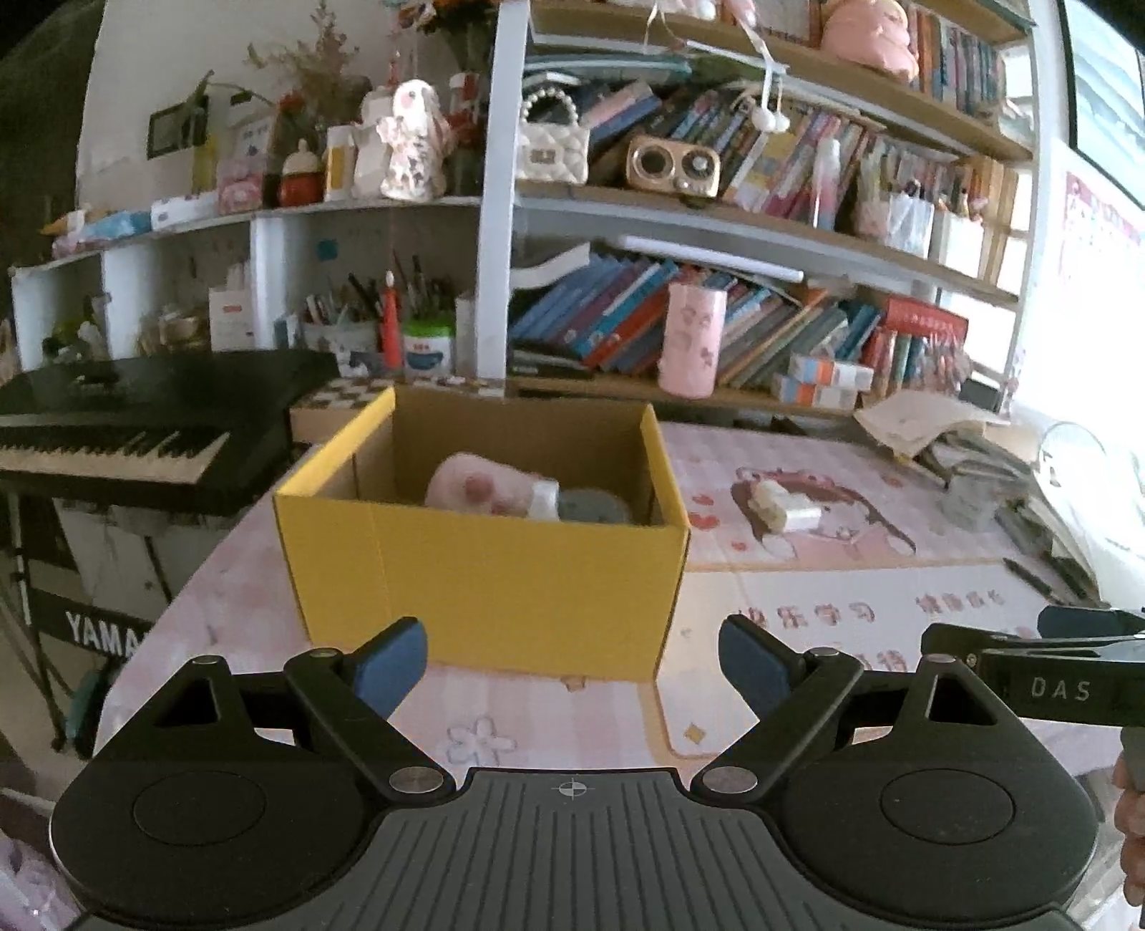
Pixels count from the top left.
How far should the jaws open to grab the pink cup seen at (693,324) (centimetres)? 8.2 centimetres
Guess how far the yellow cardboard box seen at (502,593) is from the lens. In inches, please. 11.8 inches
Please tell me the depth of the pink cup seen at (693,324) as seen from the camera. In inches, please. 28.8 inches
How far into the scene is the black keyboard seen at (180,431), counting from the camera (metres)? 0.577 metres
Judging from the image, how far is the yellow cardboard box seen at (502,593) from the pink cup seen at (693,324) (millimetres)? 567 millimetres
